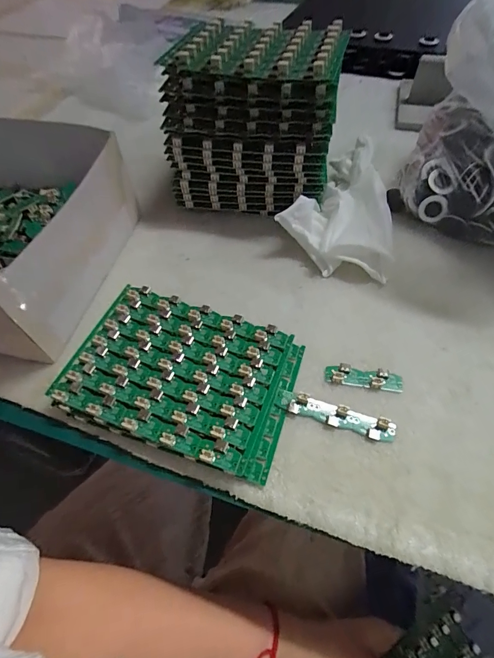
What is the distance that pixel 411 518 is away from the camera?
0.772 ft

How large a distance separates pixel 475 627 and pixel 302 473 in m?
0.284

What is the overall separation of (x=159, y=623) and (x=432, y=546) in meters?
0.232

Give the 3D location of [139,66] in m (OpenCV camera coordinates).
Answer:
(-0.152, -0.371, 0.508)

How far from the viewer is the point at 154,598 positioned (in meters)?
0.312

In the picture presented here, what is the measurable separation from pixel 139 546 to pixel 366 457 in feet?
1.097

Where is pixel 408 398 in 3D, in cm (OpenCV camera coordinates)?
(12.5, 5.3, 27.8)

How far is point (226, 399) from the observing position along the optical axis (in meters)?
0.263

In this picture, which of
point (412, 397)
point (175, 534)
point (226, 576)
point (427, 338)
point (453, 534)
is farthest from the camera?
point (175, 534)

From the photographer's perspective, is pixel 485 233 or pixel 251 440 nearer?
pixel 251 440

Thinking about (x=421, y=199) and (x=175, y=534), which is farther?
(x=175, y=534)

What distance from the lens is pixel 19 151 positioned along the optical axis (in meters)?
0.381

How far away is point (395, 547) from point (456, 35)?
374mm

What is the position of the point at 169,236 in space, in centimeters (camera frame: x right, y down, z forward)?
(-8.4, -10.0, 38.9)

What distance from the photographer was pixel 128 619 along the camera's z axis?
29.5 cm

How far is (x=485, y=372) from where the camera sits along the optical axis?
0.287 meters

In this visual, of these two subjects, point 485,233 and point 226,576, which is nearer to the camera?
point 485,233

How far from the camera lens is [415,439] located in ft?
0.858

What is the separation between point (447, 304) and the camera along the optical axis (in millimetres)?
339

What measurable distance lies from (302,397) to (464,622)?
300 mm

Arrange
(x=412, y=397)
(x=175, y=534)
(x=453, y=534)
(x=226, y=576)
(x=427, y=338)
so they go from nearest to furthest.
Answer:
(x=453, y=534), (x=412, y=397), (x=427, y=338), (x=226, y=576), (x=175, y=534)

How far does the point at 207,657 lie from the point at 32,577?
0.524 feet

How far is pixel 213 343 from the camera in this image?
0.287 metres
